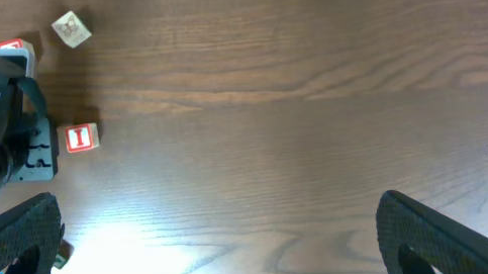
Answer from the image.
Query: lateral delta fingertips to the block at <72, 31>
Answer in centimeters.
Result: Left by 17.6 cm
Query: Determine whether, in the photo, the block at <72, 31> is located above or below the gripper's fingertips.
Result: Above
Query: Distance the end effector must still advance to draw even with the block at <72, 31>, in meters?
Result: 0.324 m
